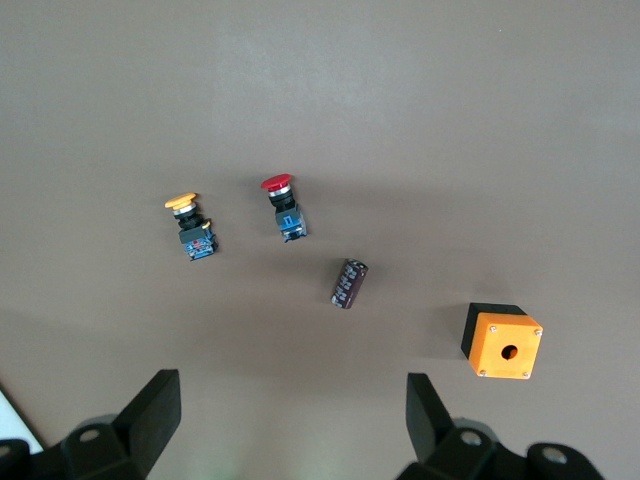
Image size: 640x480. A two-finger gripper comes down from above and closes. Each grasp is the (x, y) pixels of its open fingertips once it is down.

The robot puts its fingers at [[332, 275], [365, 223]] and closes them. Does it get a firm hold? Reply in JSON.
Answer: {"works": false, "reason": "slips"}

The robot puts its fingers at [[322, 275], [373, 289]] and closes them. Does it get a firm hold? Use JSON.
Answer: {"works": true}

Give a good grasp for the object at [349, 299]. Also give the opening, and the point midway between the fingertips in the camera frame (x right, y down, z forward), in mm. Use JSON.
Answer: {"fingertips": [[331, 275], [365, 287]], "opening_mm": 49, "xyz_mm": [35, 54, 524]}

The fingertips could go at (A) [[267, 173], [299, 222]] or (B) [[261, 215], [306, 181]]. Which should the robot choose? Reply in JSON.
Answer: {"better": "B", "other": "finger_hits_object"}

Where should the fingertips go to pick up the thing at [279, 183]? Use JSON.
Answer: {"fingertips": [[268, 212], [305, 199]]}

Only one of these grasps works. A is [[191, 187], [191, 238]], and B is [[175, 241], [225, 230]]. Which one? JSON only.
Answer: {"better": "B", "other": "finger_hits_object"}

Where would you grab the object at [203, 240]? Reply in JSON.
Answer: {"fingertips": [[175, 231], [217, 217]]}

